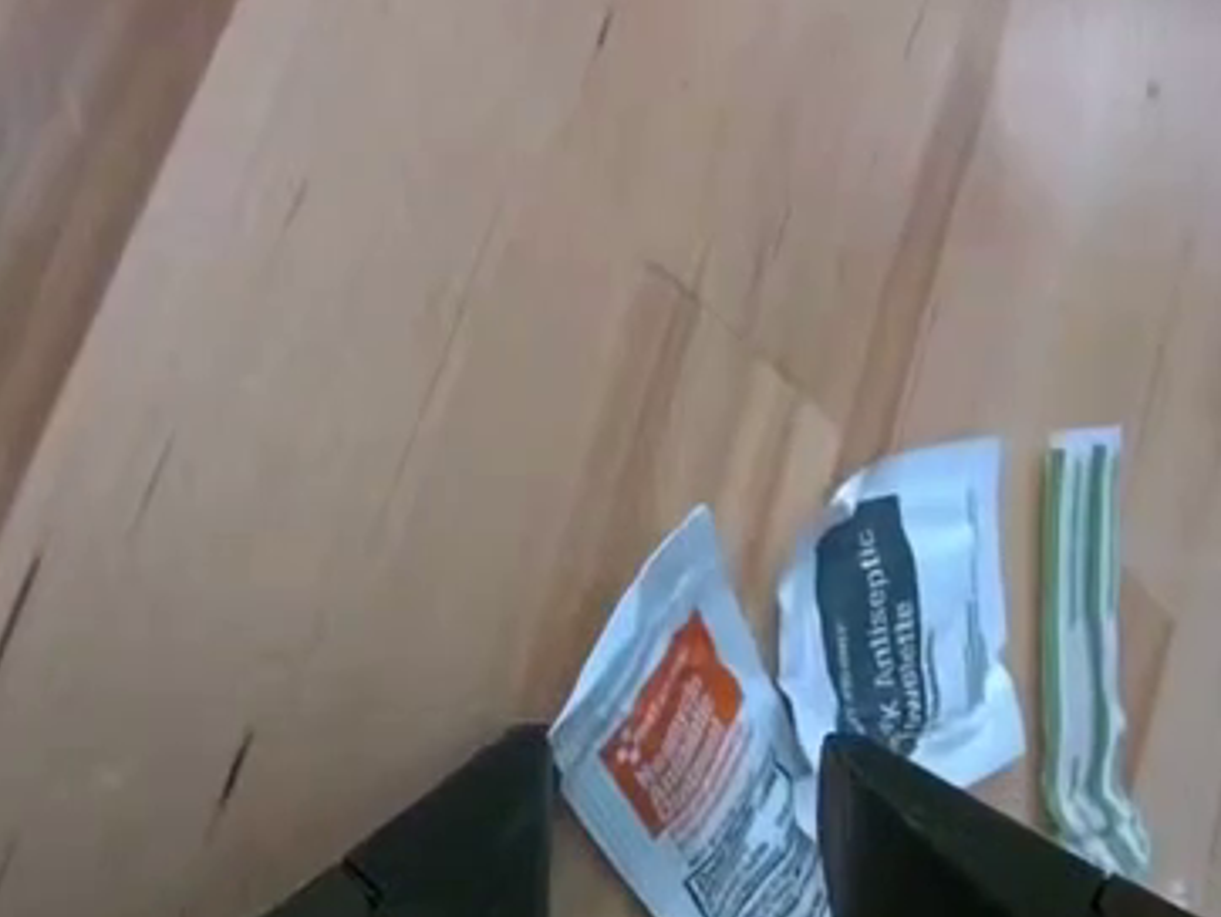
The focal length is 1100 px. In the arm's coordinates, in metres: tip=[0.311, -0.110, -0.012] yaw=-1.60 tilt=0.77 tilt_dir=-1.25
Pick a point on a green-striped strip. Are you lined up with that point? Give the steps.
Green-striped strip: at (1081, 648)
Going straight down, the gripper lands at: (607, 775)
Offset right in the image ≈ 0.114 m
Offset up in the image ≈ 0.001 m
Image right, in the arm's axes = (cos(yaw), sin(yaw)) = (cos(-1.60), sin(-1.60)) = (-0.029, -1.000)
Image up, in the arm's axes = (-sin(yaw), cos(yaw)) = (1.000, -0.029)
Move = offset right × image right + offset up × image up = 0.114 × (-0.029, -1.000) + 0.001 × (1.000, -0.029) = (-0.002, -0.114) m
Goal = tip + move = (0.311, -0.110) + (-0.002, -0.114) = (0.309, -0.224) m
Distance to move = √((-0.002)² + (-0.114)²) = 0.114 m
Lined up (within 0.02 m)? 0.114 ≥ 0.02, so no
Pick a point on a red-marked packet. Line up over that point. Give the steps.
Red-marked packet: at (689, 800)
Going straight down, the gripper lands at: (607, 775)
Offset right in the image ≈ 0.013 m
Offset up in the image ≈ -0.006 m
Image right, in the arm's axes = (cos(yaw), sin(yaw)) = (cos(-1.60), sin(-1.60)) = (-0.029, -1.000)
Image up, in the arm's axes = (-sin(yaw), cos(yaw)) = (1.000, -0.029)
Move = offset right × image right + offset up × image up = 0.013 × (-0.029, -1.000) + (-0.006) × (1.000, -0.029) = (-0.006, -0.013) m
Goal = tip + move = (0.311, -0.110) + (-0.006, -0.013) = (0.305, -0.123) m
Distance to move = √((-0.006)² + (-0.013)²) = 0.014 m
Lined up already (within 0.02 m)? 0.014 < 0.02, so yes
